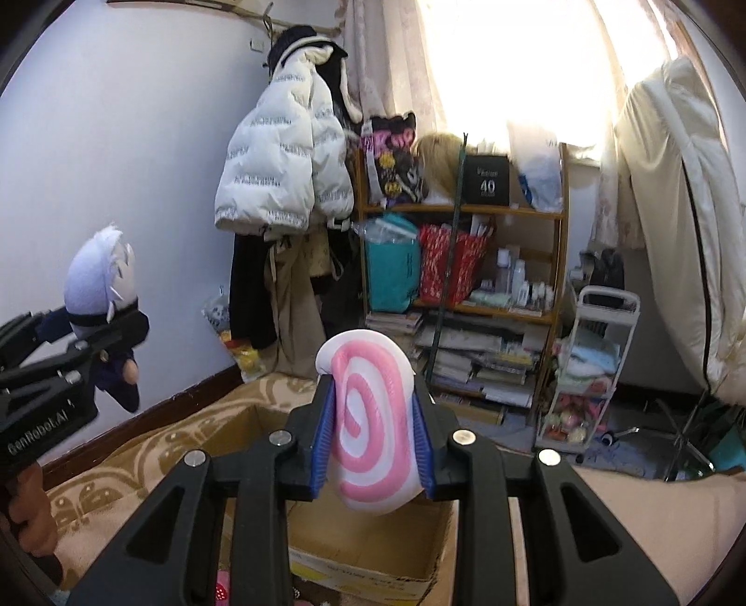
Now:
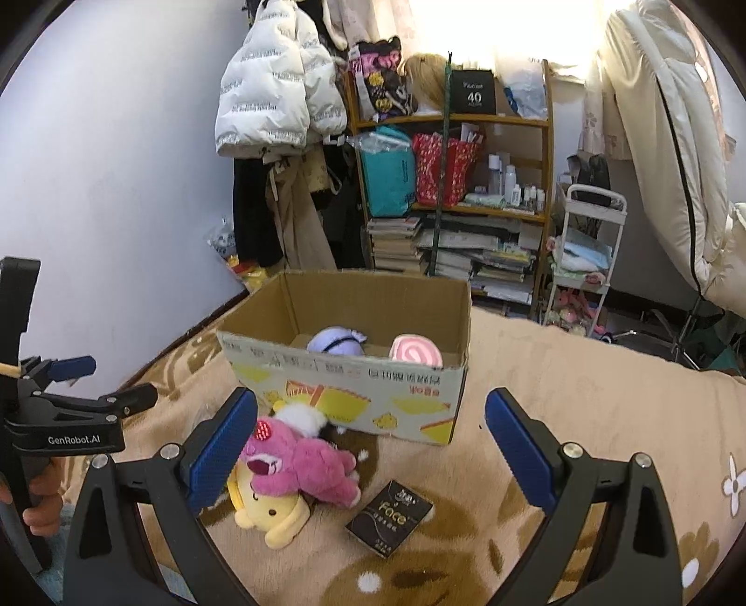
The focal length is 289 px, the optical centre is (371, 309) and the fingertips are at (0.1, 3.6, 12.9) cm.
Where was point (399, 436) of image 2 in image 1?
[363, 598]
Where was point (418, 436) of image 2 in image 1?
[382, 601]
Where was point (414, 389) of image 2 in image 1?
[376, 583]
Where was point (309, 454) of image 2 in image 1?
out of view
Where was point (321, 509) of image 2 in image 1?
out of view
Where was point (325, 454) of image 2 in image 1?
out of view
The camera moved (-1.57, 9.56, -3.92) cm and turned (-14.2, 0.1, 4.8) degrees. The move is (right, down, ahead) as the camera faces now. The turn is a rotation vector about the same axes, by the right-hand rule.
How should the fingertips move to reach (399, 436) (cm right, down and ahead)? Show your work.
Match in image 1: (363, 598)
Lens distortion: too large to triangulate
Depth by eye ≈ 26.8 cm
Right of the camera ≈ 2.8 cm
Down from the camera ≈ 12.7 cm
From the fingertips = (right, down, depth) - fingertips = (2.8, 12.7, 26.8) - (0.1, 3.6, 12.9) = (2.7, 9.1, 13.9) cm
Is that point where the fingertips would close? no
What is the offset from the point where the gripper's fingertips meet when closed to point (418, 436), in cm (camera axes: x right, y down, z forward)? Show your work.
Match in image 1: (382, 601)
Lens distortion: too large to triangulate
Depth by eye ≈ 25.9 cm
Right of the camera ≈ 4.6 cm
Down from the camera ≈ 12.3 cm
From the fingertips = (right, down, depth) - fingertips = (4.6, 12.3, 25.9) - (0.1, 3.6, 12.9) = (4.5, 8.7, 13.0) cm
Is that point where the fingertips would close? no
